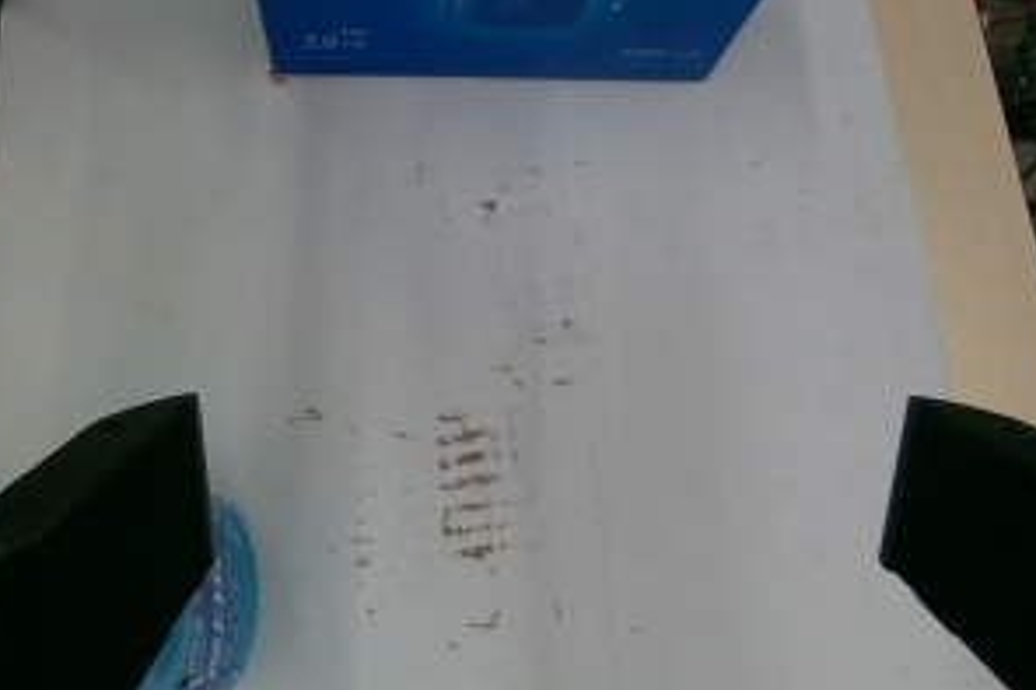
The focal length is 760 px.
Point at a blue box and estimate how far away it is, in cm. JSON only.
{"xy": [561, 22], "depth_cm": 38.1}
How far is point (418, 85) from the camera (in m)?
0.419
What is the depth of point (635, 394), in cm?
39.1
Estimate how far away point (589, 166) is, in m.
0.418
